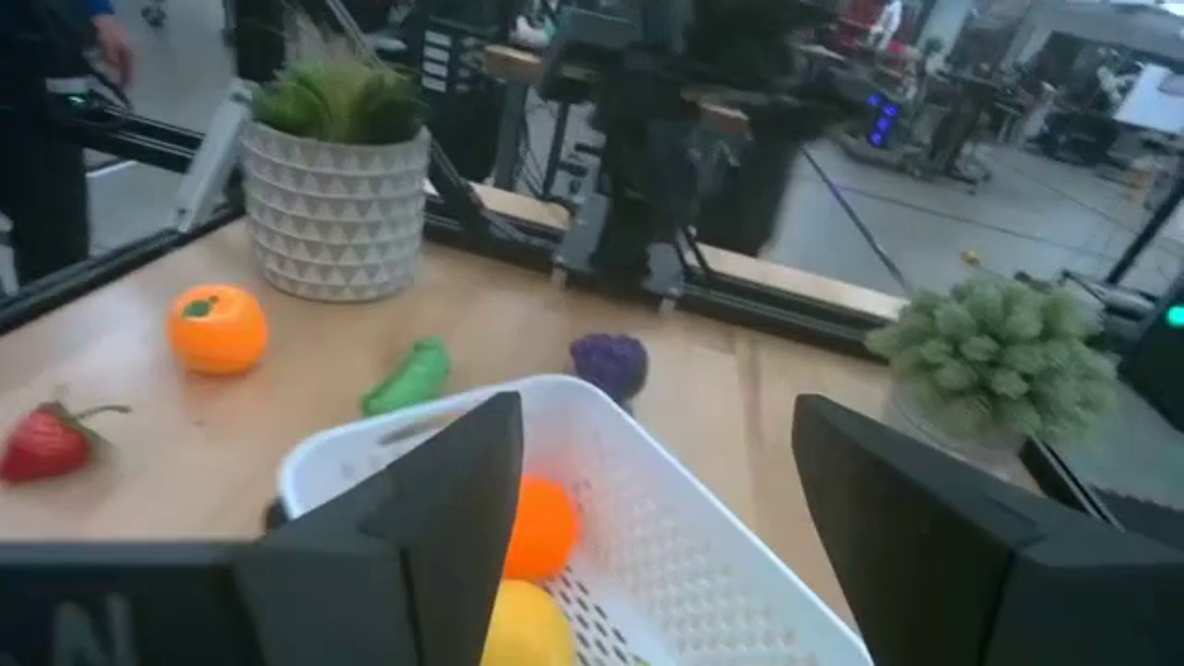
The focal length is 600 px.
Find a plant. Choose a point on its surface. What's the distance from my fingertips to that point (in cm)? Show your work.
Where the fingertips would meet: pixel (648, 430), depth ≈ 10.9 cm
Plant: pixel (985, 345), depth ≈ 39.7 cm
Ahead = object depth − fingertip depth = 39.7 − 10.9 = 28.8 cm
Right of the fingertips ≈ 25.4 cm
Down from the fingertips ≈ -0.7 cm
Total distance = √(ahead² + right² + down²) = √(28.8² + 25.4² + (-0.7)²) = 38.4 cm
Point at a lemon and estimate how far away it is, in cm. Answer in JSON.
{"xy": [528, 639], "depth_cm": 21.8}
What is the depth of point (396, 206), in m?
0.452
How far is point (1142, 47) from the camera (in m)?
3.869
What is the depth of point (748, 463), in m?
0.416
